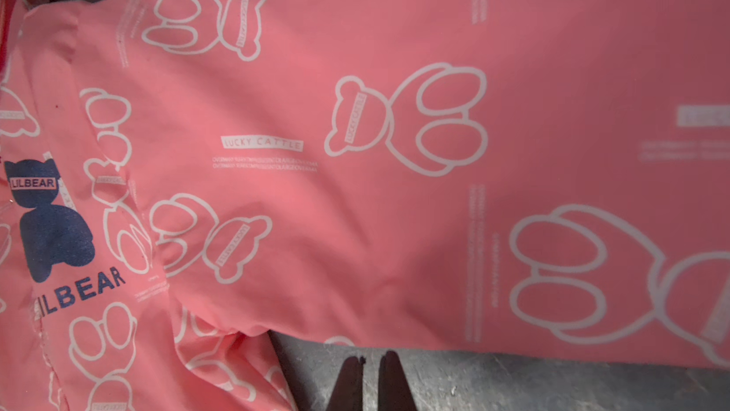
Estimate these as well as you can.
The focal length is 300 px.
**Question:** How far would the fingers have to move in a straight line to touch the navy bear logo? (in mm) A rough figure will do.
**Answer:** 217 mm.

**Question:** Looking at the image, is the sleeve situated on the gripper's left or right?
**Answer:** Right.

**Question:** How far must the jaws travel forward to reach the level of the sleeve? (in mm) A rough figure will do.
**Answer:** 52 mm.

